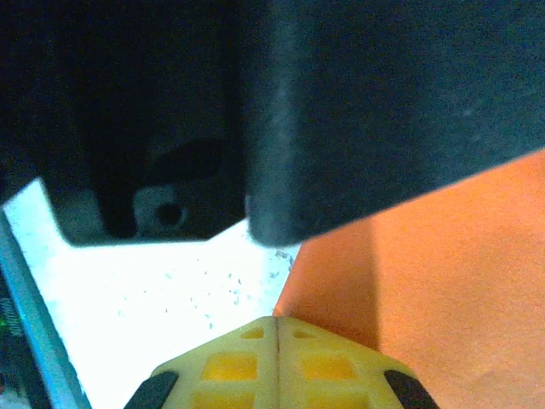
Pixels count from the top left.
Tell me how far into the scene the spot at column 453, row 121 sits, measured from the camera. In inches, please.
~1.0 in.

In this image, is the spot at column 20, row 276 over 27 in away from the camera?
Nope.

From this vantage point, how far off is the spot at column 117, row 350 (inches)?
~6.3 in.

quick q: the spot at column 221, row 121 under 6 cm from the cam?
Yep.

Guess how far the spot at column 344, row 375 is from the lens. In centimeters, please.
~6.3 cm.

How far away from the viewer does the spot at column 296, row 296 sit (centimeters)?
~8.6 cm.

